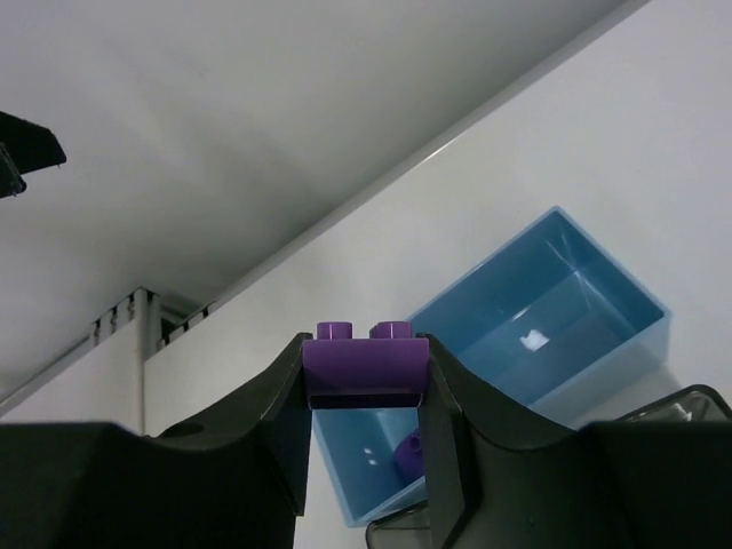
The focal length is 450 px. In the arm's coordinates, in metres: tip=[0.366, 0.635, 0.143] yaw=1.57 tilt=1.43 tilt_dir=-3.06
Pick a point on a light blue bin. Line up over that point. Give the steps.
Light blue bin: pixel (550, 320)
Going straight down, the gripper lands at: (494, 432)
Error right in the picture: about 0.044 m
Error up in the picture: about 0.059 m
Picture right, in the arm's axes = (cos(yaw), sin(yaw)) = (cos(1.57), sin(1.57)) = (0.001, 1.000)
Picture up, in the arm's axes = (-sin(yaw), cos(yaw)) = (-1.000, 0.001)
Move = error right * picture right + error up * picture up = 0.044 * (0.001, 1.000) + 0.059 * (-1.000, 0.001) = (-0.059, 0.044) m
Goal = tip + move = (0.366, 0.635) + (-0.059, 0.044) = (0.307, 0.679) m
Distance to move = sqrt((-0.059)^2 + 0.044^2) = 0.074 m
Lined up before the move (within 0.02 m)? 0.074 >= 0.02, so no
